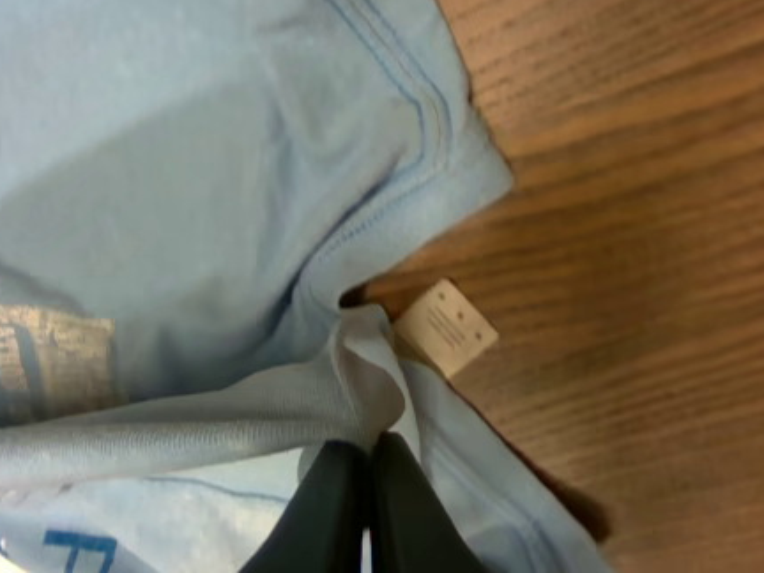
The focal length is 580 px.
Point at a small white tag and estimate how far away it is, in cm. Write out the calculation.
Position in the image: (443, 326)
Edges: (416, 300), (472, 360)
Apparent span = √((472 − 416)² + (360 − 300)²) = 82 px
Physical span ≈ 2.7 cm
Distance from the camera = focal length × physical span / apparent span = 580 × 2.7 / 82 = 19.1 cm
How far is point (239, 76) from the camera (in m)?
0.189
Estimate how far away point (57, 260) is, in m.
0.221
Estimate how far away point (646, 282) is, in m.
0.173
